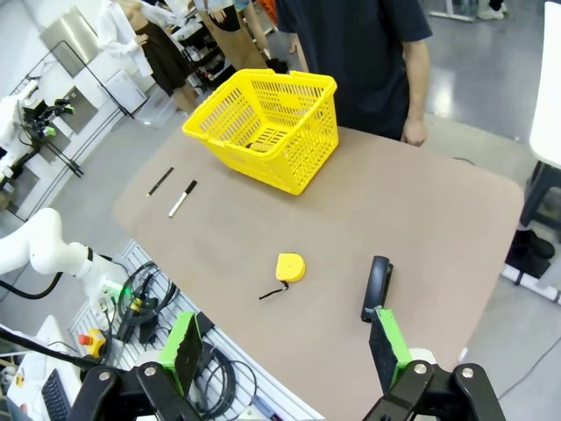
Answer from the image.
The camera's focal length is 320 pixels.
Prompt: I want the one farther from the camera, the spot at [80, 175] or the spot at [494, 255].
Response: The spot at [80, 175]

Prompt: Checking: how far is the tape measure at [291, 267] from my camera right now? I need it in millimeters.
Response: 639 millimetres

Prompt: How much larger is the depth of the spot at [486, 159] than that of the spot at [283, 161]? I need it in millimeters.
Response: 968 millimetres

